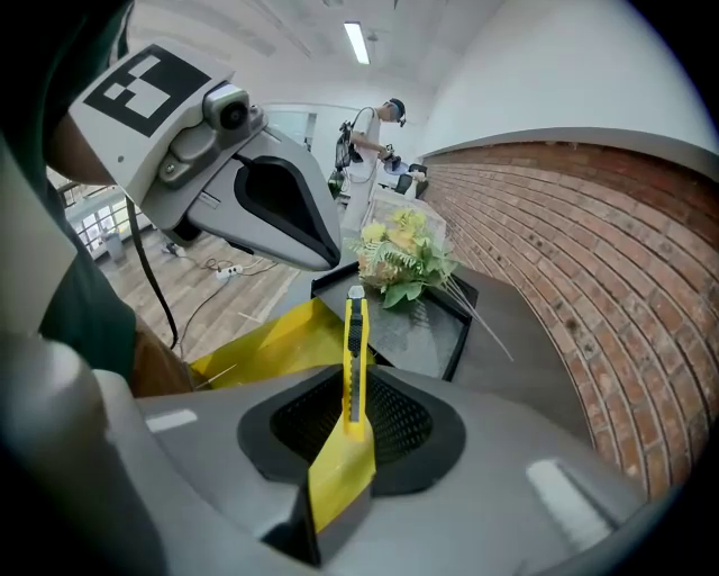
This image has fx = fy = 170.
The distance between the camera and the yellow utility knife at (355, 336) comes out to 12.3cm.
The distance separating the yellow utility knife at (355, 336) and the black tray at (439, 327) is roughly 16.4cm.
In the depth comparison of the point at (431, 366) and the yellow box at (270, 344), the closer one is the point at (431, 366).
